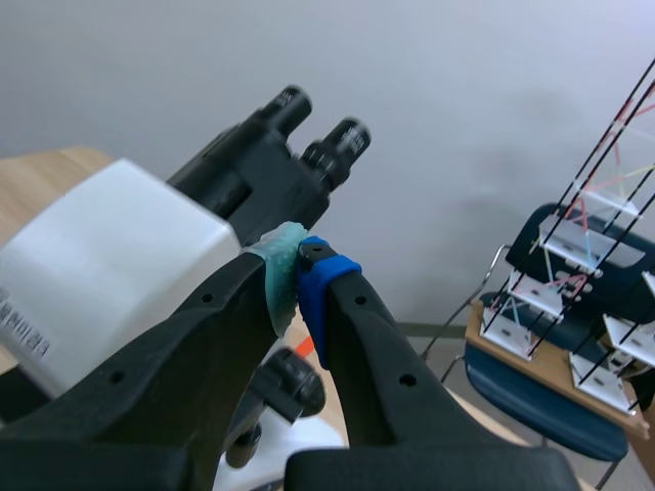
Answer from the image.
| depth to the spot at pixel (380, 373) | 2.6 inches. |
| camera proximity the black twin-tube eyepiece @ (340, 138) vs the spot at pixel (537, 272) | The black twin-tube eyepiece @ (340, 138). |
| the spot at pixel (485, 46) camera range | 40.4 inches. |
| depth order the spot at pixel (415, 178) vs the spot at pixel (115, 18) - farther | The spot at pixel (415, 178). |
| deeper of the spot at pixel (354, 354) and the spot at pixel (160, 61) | The spot at pixel (160, 61). |
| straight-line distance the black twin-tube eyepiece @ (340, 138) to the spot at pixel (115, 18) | 34.4 inches. |
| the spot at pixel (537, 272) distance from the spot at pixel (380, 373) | 51.2 inches. |
